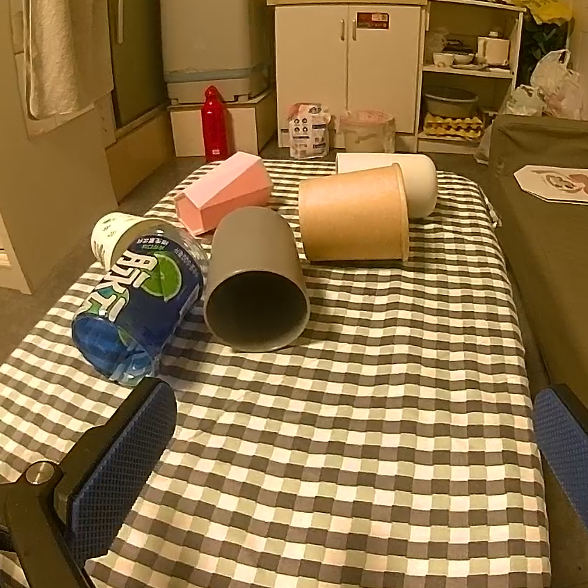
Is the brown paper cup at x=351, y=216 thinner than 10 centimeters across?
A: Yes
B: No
A

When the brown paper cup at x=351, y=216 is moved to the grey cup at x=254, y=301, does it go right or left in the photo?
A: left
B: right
A

